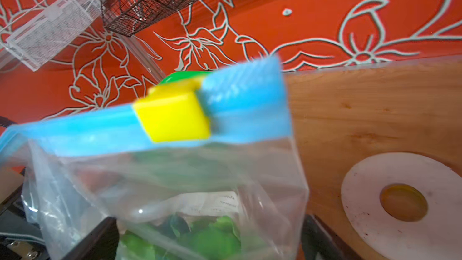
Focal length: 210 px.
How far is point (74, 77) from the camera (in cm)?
74.2
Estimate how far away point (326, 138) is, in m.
0.357
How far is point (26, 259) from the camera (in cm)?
22.4
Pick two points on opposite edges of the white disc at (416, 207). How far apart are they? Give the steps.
Actual size ≈ 12.0 cm
Edge pixels: (389, 258), (440, 163)
Size in the image = √((440 - 389)² + (258 - 163)²) = 108 px
